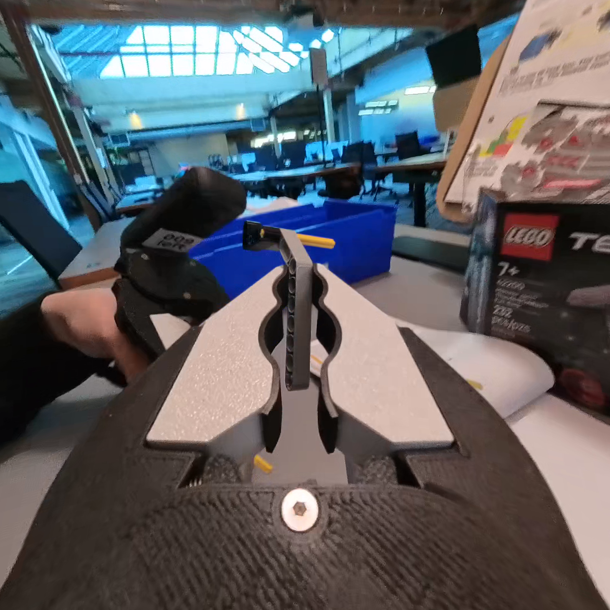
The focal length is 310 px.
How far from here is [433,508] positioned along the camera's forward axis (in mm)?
51

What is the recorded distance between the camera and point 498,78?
0.371 meters

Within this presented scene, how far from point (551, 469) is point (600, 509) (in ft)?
0.080

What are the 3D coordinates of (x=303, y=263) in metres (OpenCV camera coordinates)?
(-0.001, -0.018, 0.127)

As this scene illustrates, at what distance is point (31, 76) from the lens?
356.6 cm

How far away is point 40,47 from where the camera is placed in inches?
155.79

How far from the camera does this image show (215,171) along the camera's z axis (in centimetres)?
19.8

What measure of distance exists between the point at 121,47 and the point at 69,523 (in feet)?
22.597

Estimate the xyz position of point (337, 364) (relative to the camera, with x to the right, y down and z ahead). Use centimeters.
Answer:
(0.9, 1.5, 8.2)

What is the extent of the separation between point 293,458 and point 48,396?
0.229 metres

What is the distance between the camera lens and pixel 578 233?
18.7 cm

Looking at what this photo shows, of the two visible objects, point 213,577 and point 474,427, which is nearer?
point 213,577

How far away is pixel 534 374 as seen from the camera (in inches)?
8.59

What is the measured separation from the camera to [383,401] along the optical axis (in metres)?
0.073

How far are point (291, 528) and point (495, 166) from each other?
428 millimetres

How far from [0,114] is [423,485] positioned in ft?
23.712

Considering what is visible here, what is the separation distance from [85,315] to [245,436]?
0.216 metres

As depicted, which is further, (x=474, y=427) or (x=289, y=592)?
(x=474, y=427)

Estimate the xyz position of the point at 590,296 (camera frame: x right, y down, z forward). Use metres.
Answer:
(0.176, -0.006, 0.194)

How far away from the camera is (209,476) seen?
0.058 m
